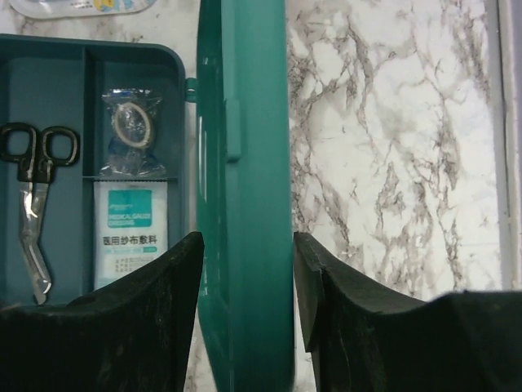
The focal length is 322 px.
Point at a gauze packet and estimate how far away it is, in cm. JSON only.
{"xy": [129, 245], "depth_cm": 26.6}
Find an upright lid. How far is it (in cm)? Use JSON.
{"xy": [245, 122], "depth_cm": 11.2}
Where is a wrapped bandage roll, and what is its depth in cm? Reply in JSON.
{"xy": [130, 131], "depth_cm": 26.3}
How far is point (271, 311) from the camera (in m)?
0.11
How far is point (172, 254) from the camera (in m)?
0.11
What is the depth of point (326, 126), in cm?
41.3
